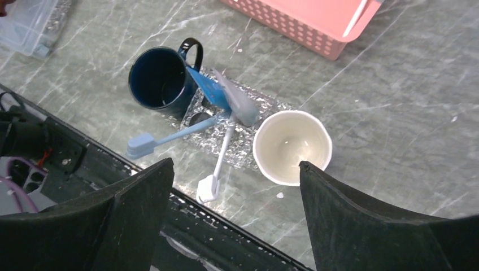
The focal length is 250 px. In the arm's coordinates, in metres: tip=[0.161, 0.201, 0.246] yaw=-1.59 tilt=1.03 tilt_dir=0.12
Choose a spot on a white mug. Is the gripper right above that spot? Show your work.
White mug: at (291, 141)
Where the gripper would land: (265, 166)
Offset right in the picture ≈ 0.026 m
Offset up in the picture ≈ 0.034 m
Picture right, in the arm's axes = (cos(yaw), sin(yaw)) = (cos(-1.59), sin(-1.59)) = (-0.019, -1.000)
Picture up, in the arm's axes = (-sin(yaw), cos(yaw)) = (1.000, -0.019)
Move = offset right × picture right + offset up × picture up = 0.026 × (-0.019, -1.000) + 0.034 × (1.000, -0.019) = (0.034, -0.027) m
Target = tip + move = (0.161, 0.201) + (0.034, -0.027) = (0.195, 0.174) m
Distance to move = √(0.034² + (-0.027)²) = 0.043 m
Lined up (within 0.02 m)? 0.043 ≥ 0.02, so no
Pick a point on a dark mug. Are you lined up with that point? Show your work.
Dark mug: at (164, 86)
Where the gripper would land: (265, 166)
Offset right in the picture ≈ -0.185 m
Offset up in the picture ≈ 0.137 m
Picture right, in the arm's axes = (cos(yaw), sin(yaw)) = (cos(-1.59), sin(-1.59)) = (-0.019, -1.000)
Picture up, in the arm's axes = (-sin(yaw), cos(yaw)) = (1.000, -0.019)
Move = offset right × picture right + offset up × picture up = -0.185 × (-0.019, -1.000) + 0.137 × (1.000, -0.019) = (0.141, 0.182) m
Target = tip + move = (0.161, 0.201) + (0.141, 0.182) = (0.302, 0.383) m
Distance to move = √(0.141² + 0.182²) = 0.230 m
Lined up (within 0.02 m)? 0.230 ≥ 0.02, so no
